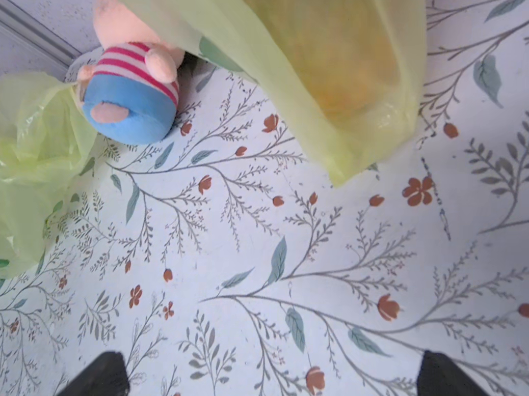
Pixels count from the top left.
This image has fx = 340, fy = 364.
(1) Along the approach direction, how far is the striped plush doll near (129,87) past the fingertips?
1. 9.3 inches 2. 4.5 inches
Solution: 1
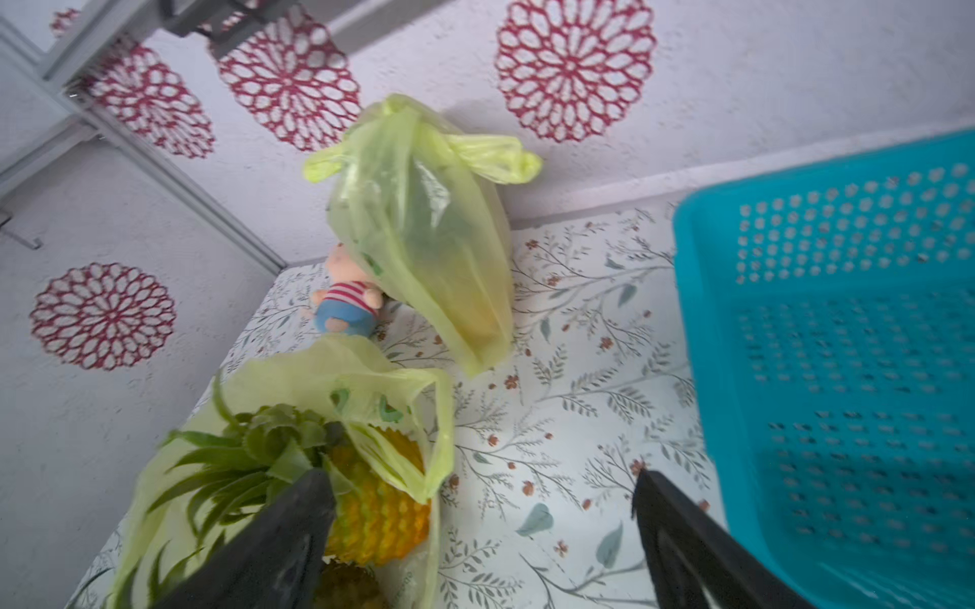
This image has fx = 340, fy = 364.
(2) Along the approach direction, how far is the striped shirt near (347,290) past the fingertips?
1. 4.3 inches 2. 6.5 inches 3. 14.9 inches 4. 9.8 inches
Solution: 3
